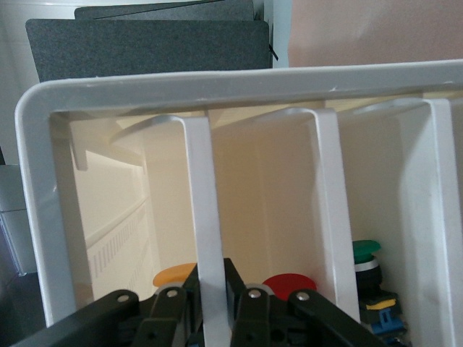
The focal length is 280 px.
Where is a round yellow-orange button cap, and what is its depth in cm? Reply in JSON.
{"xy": [172, 275], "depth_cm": 16.4}
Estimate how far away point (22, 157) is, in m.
0.11
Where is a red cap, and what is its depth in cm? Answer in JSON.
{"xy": [289, 280], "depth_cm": 19.8}
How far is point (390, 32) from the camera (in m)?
0.29
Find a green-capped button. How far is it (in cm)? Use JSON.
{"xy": [366, 250], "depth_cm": 21.2}
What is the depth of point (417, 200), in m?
0.17
